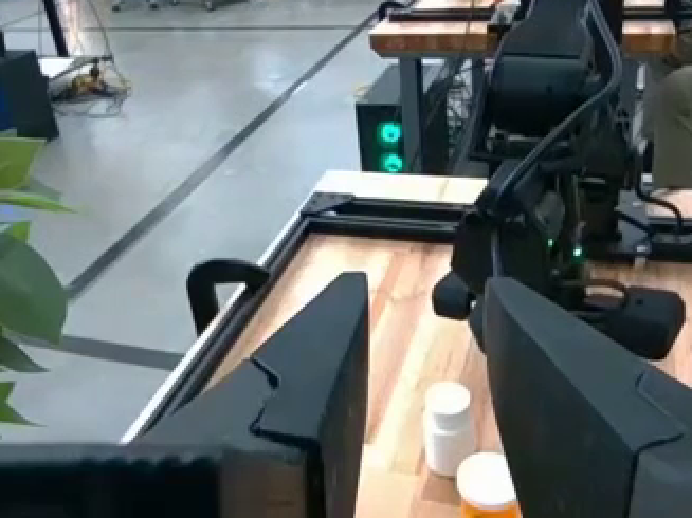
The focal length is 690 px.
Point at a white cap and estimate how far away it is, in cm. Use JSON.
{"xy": [483, 472], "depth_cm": 48.2}
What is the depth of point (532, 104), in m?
0.45
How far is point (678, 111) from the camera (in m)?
2.04
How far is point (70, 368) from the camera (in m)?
2.07
